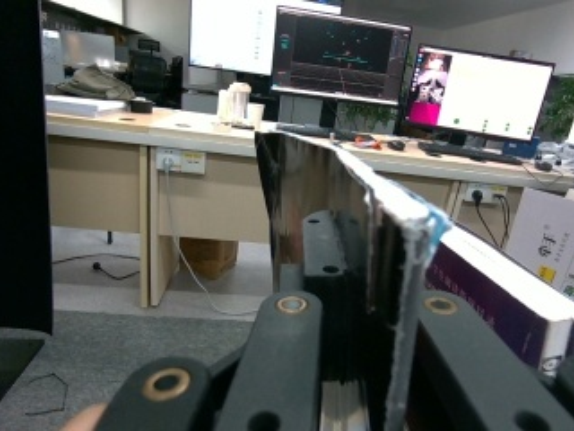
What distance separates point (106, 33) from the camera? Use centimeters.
Approx. 497.1 cm.
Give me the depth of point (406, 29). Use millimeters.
Approx. 1638 mm.
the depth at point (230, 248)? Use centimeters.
Approx. 196.3 cm.
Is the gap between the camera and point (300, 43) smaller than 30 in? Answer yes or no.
No.
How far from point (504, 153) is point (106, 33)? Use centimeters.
Approx. 498.9 cm.
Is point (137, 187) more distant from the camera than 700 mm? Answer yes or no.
Yes.
